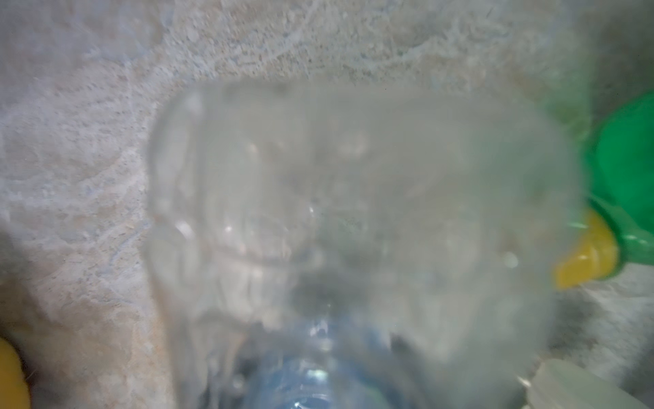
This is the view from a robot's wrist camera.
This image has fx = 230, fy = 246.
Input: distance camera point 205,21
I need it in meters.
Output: The camera is 0.102 meters from point 205,21.
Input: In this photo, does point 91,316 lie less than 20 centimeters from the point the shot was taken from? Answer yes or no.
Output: yes
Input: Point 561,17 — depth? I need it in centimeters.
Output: Estimated at 9.6 centimeters.
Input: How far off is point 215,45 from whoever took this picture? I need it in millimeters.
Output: 103 millimeters, roughly.
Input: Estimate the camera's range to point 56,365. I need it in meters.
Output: The camera is 0.133 meters from point 56,365.
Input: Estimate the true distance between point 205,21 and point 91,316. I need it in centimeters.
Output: approx 15.5 centimeters
